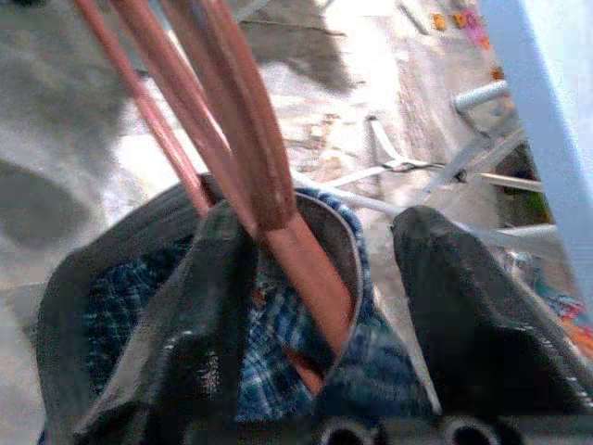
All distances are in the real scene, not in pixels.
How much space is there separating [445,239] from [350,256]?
2.2 centimetres

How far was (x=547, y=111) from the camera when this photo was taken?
0.41 meters

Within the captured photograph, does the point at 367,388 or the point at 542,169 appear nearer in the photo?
the point at 367,388

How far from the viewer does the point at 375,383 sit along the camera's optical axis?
0.226 ft

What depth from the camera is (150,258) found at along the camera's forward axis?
0.24m

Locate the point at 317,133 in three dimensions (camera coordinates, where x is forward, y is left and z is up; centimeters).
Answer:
(119.4, -6.8, 26.8)

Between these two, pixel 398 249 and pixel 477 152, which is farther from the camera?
pixel 477 152

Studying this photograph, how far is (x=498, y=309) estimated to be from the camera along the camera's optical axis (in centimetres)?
6.0

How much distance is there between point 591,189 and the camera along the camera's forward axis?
411 millimetres

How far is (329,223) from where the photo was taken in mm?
98

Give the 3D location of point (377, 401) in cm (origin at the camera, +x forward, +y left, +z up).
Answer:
(6.7, -1.5, -3.3)

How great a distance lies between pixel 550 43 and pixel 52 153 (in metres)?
0.85

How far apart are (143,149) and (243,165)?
0.87 m

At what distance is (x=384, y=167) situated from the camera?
1.12 metres

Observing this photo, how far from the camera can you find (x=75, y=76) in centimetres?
81.2

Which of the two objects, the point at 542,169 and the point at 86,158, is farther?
the point at 86,158

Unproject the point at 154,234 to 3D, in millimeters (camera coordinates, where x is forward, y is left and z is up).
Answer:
(235, 89, -10)

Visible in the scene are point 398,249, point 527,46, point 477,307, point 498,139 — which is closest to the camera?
point 477,307

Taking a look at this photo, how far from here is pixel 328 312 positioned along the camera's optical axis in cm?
7.8

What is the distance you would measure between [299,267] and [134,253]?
0.20m

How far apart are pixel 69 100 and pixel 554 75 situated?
861mm

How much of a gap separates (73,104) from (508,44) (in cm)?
80.8

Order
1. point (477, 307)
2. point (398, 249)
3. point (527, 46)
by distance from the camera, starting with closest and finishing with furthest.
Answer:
point (477, 307)
point (398, 249)
point (527, 46)
